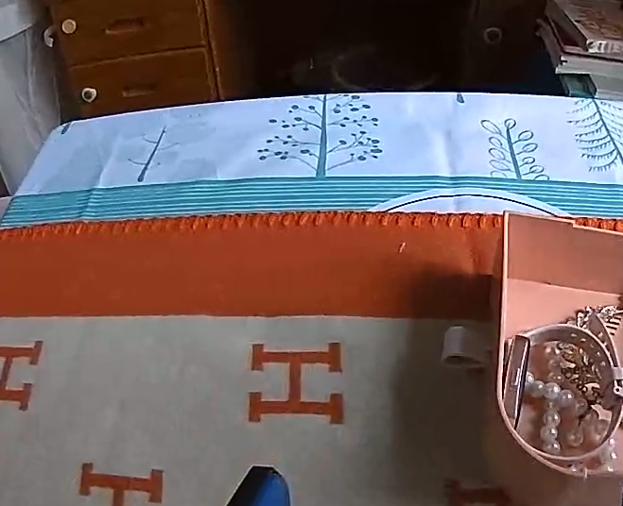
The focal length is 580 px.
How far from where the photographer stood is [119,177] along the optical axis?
0.399 metres

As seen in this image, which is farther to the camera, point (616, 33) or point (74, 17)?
point (74, 17)

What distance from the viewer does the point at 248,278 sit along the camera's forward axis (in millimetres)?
319

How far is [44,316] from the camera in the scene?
0.320 meters

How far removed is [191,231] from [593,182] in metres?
0.258

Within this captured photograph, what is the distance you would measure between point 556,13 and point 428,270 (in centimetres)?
66.8

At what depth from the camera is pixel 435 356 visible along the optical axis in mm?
273

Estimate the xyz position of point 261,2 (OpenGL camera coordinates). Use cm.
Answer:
(-13.4, 55.5, -121.2)

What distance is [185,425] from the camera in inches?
10.39

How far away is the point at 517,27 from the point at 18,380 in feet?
3.202

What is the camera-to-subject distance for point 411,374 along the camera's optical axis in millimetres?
268

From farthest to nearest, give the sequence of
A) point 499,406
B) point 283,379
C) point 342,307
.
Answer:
point 342,307 > point 283,379 > point 499,406

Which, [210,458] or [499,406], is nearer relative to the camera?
[499,406]

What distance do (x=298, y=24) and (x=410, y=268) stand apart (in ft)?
3.763

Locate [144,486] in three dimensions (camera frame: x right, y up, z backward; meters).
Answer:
(-0.081, -0.102, -0.245)

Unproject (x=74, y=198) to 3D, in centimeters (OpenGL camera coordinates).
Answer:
(-17.1, 4.2, -39.1)

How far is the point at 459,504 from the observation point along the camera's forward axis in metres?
0.222

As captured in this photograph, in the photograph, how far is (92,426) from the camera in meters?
0.269

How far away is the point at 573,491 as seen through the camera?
0.624 ft

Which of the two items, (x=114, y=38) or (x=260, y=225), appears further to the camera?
(x=114, y=38)

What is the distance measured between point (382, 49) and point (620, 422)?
1.242 meters

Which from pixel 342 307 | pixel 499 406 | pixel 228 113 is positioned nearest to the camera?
pixel 499 406

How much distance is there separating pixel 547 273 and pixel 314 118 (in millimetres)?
213
